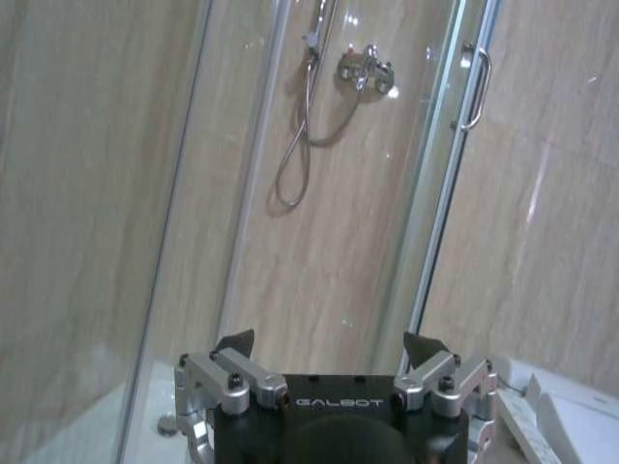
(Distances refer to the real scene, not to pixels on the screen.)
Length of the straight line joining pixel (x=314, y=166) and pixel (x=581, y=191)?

Looks like 93.7 cm.

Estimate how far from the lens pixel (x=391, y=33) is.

That's 112.1 cm.

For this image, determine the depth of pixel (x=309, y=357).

Pixel (x=309, y=357) sits about 110.9 cm away.

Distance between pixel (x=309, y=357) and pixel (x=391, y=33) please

Just about 91.1 cm.

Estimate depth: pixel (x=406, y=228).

About 111.2 cm from the camera.

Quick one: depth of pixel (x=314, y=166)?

The camera is 111.7 cm from pixel (x=314, y=166).

